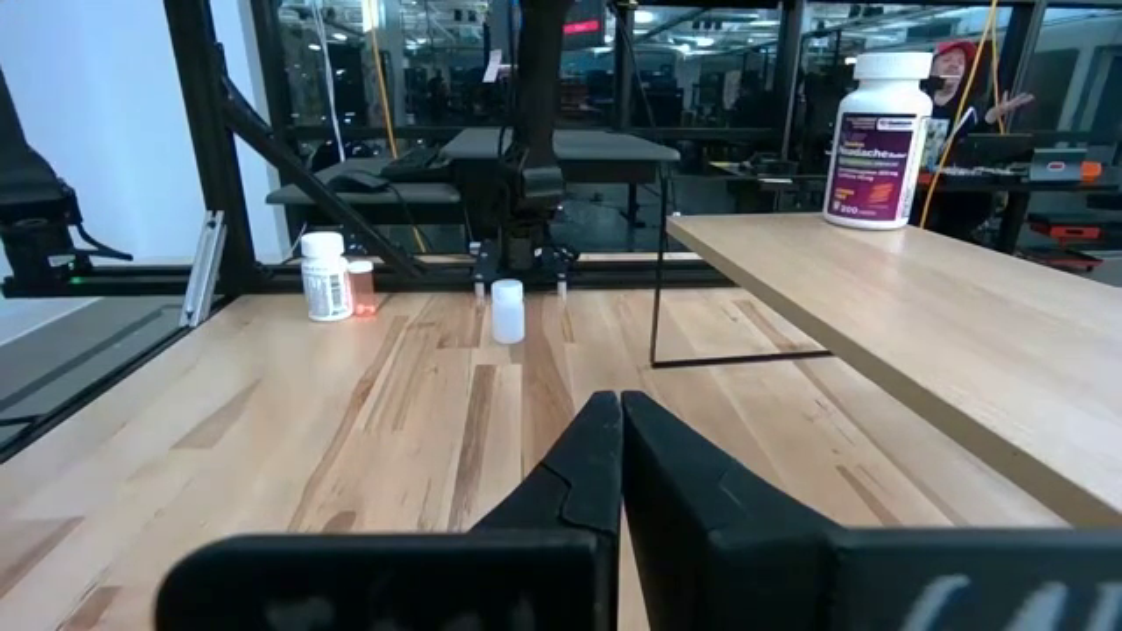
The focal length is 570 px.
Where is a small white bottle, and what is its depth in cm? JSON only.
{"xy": [509, 309], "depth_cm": 58.4}
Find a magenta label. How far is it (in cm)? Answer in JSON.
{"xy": [870, 181], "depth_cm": 42.9}
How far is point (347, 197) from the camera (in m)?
1.073
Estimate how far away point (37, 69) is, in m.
2.289
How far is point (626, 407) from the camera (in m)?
0.095
